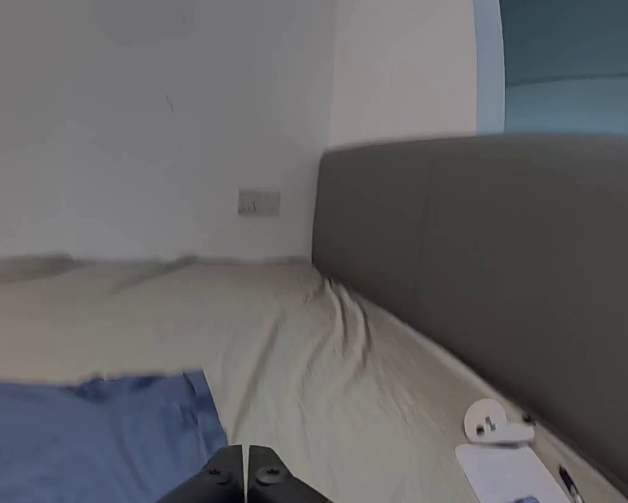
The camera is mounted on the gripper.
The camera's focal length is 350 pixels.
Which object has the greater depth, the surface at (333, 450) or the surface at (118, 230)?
Farther: the surface at (118, 230)

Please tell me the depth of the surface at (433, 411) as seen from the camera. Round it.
Maybe 53 cm.

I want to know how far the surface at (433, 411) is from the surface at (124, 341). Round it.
They're about 60 cm apart.

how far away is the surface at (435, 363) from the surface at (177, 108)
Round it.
About 126 cm.

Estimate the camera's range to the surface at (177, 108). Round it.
I'd estimate 125 cm.

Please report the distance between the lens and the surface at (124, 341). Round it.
Estimated at 61 cm.

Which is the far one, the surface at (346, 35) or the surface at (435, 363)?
That would be the surface at (346, 35).

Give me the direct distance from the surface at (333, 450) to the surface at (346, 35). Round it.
My estimate is 151 cm.

